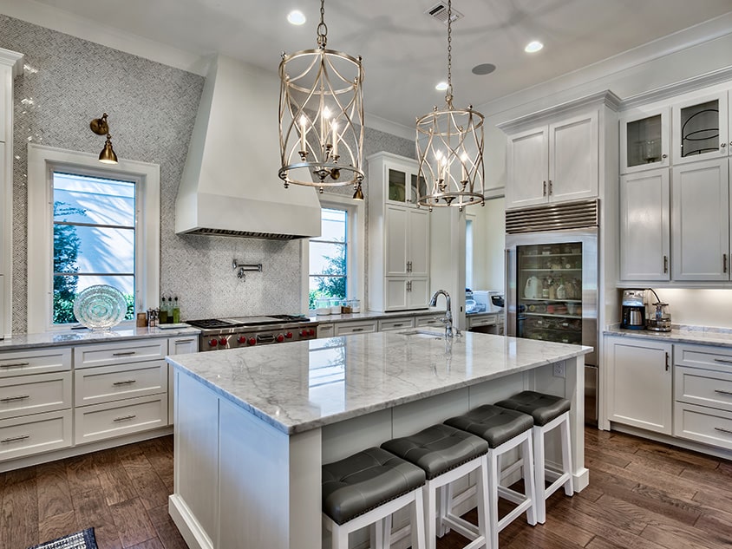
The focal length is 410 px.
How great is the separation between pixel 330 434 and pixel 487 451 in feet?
2.45

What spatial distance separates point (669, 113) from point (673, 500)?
3.00 metres

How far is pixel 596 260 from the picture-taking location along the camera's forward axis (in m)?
3.70

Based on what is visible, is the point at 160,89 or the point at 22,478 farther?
the point at 160,89

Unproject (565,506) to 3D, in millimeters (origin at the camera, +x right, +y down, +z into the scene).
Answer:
(1175, 1362, 2429)

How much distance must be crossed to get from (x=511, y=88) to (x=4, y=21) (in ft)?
15.3

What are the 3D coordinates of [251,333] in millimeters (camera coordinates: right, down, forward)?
(-1029, 531, 3681)

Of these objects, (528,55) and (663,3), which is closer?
(663,3)

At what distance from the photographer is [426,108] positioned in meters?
5.18

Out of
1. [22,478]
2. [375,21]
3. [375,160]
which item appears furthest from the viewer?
[375,160]

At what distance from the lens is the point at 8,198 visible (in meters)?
2.90

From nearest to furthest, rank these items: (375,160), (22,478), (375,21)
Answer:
(22,478), (375,21), (375,160)

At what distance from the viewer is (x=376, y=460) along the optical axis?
165 centimetres

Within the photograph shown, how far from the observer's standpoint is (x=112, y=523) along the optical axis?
2.23 meters

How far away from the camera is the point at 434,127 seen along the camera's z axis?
2.72 meters

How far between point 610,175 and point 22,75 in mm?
4917

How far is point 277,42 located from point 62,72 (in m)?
1.78

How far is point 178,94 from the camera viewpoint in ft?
12.7

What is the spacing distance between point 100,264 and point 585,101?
4577 mm

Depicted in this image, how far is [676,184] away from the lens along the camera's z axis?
3.47 metres

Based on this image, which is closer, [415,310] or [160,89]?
[160,89]

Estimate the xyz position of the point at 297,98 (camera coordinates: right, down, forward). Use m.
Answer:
(-0.78, -1.98, 4.61)

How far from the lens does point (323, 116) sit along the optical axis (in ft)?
6.15
